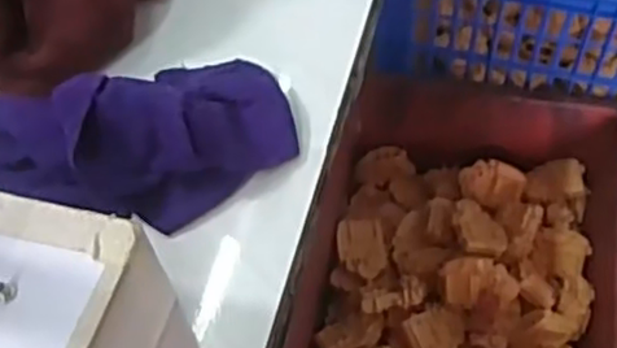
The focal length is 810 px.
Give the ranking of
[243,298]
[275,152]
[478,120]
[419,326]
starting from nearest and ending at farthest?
[243,298] < [275,152] < [419,326] < [478,120]

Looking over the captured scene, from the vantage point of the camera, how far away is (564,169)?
117.3cm

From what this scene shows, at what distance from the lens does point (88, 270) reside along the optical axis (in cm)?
34.2

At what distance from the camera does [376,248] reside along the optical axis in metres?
1.126

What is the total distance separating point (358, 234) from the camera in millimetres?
1132

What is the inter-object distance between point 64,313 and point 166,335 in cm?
7.5

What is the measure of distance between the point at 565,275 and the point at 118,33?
78.3 cm

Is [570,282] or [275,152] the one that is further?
[570,282]

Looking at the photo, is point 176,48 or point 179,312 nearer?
point 179,312

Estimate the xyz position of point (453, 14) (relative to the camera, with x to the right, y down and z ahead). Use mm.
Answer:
(195, -213, 1096)

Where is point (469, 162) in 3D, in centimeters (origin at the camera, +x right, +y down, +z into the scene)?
(24.3, -1.7, 120.9)

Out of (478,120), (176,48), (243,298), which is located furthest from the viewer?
(478,120)

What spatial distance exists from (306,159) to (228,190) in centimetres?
4.6

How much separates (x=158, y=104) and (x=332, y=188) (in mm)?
744

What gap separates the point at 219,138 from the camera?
0.435 meters

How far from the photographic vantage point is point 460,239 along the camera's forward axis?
3.507 ft

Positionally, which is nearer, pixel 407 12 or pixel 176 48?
pixel 176 48

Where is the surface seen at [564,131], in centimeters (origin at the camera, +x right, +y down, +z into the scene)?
(36.3, -6.0, 113.0)

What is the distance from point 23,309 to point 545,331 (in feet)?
2.606

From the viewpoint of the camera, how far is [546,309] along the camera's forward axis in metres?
1.006

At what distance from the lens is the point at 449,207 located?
1.106 meters

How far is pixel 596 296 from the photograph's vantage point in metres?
1.021

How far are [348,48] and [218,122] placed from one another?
0.319 feet
